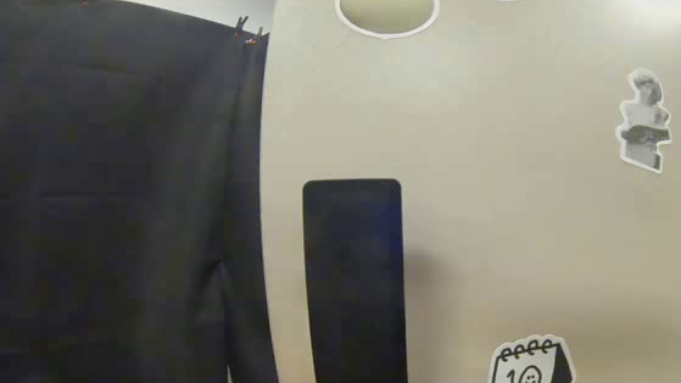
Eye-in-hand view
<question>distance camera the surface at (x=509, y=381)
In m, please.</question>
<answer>0.141 m or so.</answer>
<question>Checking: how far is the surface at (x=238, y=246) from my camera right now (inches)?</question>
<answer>The depth is 35.6 in.</answer>
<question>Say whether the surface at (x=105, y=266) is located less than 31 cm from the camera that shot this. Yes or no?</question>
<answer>No.</answer>
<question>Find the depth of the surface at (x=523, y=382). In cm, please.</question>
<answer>Roughly 14.0 cm from the viewpoint.</answer>
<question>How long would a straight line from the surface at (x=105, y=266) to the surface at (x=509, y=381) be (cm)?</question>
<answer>My estimate is 78.1 cm.</answer>
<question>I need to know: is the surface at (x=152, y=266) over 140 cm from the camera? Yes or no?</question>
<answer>No.</answer>
